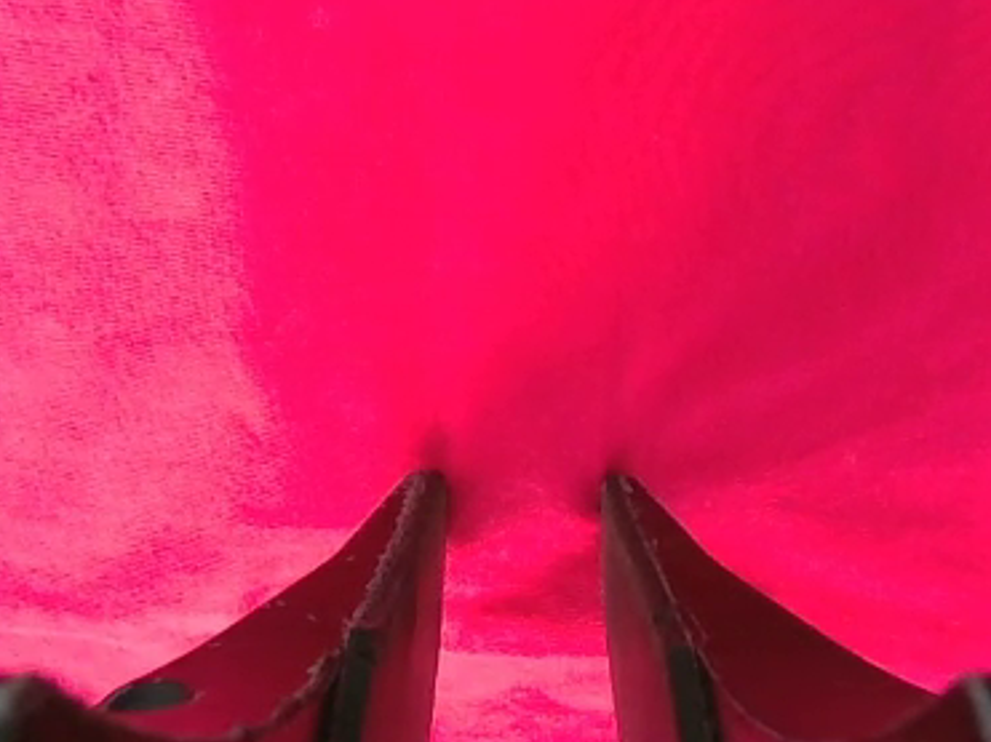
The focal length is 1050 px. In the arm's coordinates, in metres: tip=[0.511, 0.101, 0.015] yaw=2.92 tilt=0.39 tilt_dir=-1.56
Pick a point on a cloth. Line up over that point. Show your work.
Cloth: pixel (821, 121)
Spot straight below the gripper: (520, 486)
Gap right in the picture ≈ 0.036 m
Gap up in the picture ≈ 0.054 m
Picture right, in the arm's axes = (cos(yaw), sin(yaw)) = (cos(2.92), sin(2.92)) = (-0.976, 0.220)
Picture up, in the arm's axes = (-sin(yaw), cos(yaw)) = (-0.220, -0.976)
Move = gap right × picture right + gap up × picture up = 0.036 × (-0.976, 0.220) + 0.054 × (-0.220, -0.976) = (-0.047, -0.045) m
Target = tip + move = (0.511, 0.101) + (-0.047, -0.045) = (0.464, 0.056) m
Distance to move = √((-0.047)² + (-0.045)²) = 0.065 m
Lined up before the move (within 0.02 m)? 0.065 ≥ 0.02, so no
